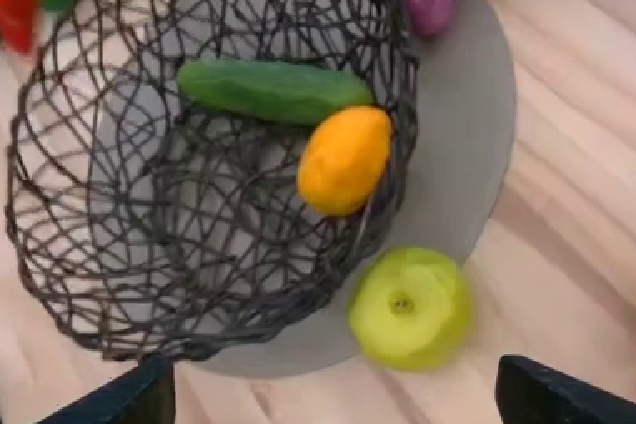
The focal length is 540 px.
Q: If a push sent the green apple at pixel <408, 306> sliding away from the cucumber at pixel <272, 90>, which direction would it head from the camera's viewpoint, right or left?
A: right
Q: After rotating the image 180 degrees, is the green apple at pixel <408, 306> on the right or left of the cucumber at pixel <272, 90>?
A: left
